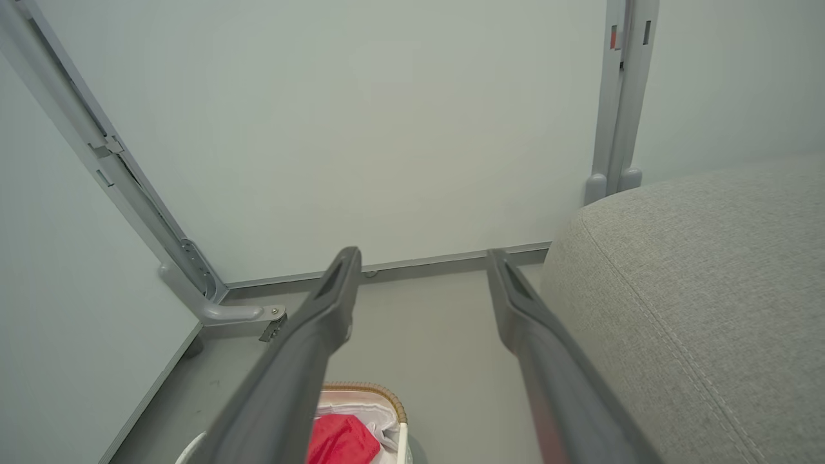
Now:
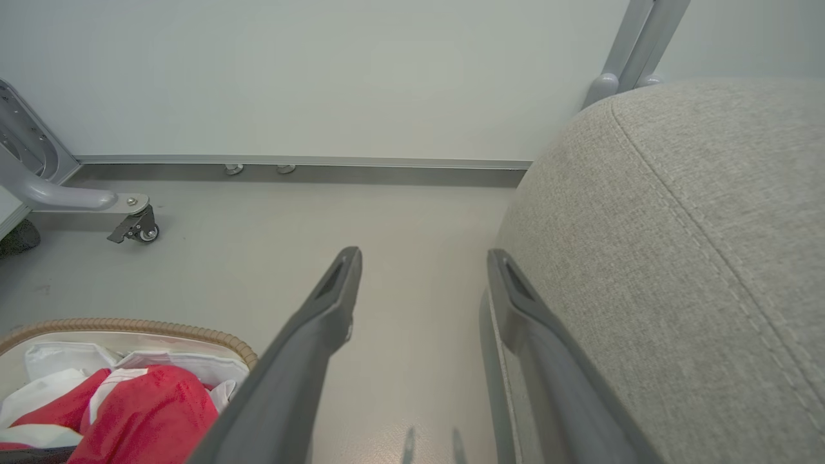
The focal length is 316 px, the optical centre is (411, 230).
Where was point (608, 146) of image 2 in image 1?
[581, 239]
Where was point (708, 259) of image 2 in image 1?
[626, 290]
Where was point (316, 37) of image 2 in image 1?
[394, 188]
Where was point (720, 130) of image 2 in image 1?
[632, 225]
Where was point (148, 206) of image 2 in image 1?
[285, 313]
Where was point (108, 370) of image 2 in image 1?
hidden
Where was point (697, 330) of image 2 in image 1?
[626, 322]
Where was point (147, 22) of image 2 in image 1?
[291, 195]
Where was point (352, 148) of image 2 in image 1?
[421, 252]
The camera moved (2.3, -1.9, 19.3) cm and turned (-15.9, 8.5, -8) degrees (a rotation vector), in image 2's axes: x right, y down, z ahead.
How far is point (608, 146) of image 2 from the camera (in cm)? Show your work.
Match in image 1: (581, 239)
Lens distortion: small
With the camera's turn undone = (581, 239) rotated by (15.9, -8.5, 8) degrees = (531, 172)
Shift in x = 531 - 608 = -77 px
Pixels from centre = 531 - 411 = 120 px
Depth = (focal length * move right - pixels from centre * move ahead) / shift = (316 * 2.3 - 120 * 19.3) / (-77) = (726.8 - 2316) / (-77) = -1589.2 / (-77) = 20.6 cm
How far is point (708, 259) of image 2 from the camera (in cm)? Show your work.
Match in image 1: (626, 290)
Lens distortion: too large to triangulate
Depth by eye ~ 13.1 cm
